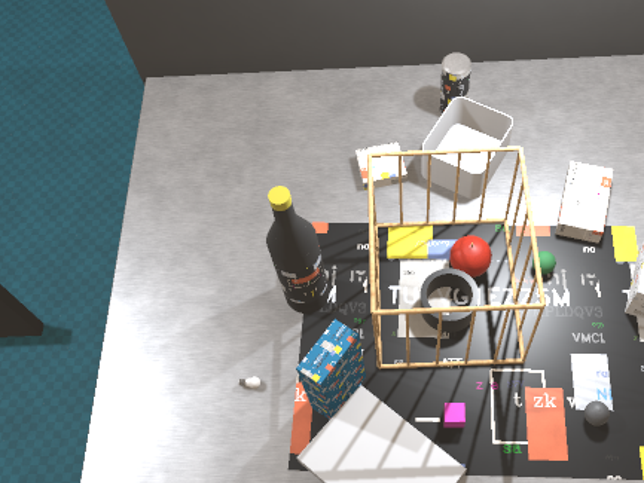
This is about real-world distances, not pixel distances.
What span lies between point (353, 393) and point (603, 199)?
55.3 centimetres

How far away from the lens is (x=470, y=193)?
131.5 centimetres

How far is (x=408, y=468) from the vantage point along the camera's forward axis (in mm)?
1063

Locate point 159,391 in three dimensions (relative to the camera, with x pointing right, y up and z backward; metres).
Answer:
(-0.261, -0.244, -1.205)

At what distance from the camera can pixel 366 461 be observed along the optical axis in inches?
42.36

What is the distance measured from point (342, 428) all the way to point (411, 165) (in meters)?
0.527

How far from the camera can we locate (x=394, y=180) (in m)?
1.351

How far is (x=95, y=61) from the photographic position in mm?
2604

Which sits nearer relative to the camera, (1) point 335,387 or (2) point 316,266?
(1) point 335,387

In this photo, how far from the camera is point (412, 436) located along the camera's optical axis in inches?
42.79

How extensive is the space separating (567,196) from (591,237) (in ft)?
0.271

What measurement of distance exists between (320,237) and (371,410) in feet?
1.140

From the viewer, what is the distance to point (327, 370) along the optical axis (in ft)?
3.290

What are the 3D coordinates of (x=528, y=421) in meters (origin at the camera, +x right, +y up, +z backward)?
(0.322, -0.281, -1.107)

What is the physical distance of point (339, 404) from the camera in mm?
1127
